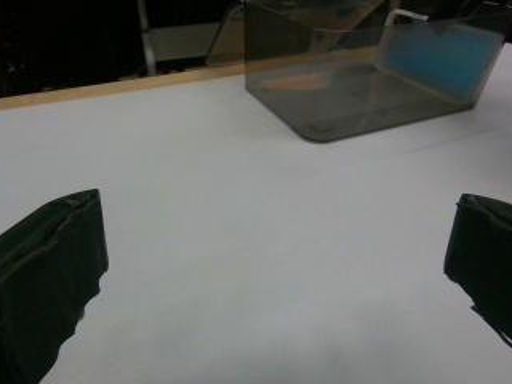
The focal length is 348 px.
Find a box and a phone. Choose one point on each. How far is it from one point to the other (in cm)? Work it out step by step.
Box: pixel (352, 88), depth ≈ 29.4 cm
Phone: pixel (434, 53), depth ≈ 30.9 cm
Difference in the image plane ≈ 8.7 cm
Depth difference = 30.9 − 29.4 = 1.5 cm
Straight-line distance = √(difference in the image plane² + depth difference²) = √(8.7² + 1.5²) = 8.8 cm
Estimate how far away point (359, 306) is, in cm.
18.5
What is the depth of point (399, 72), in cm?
30.4
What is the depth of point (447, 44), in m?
0.308
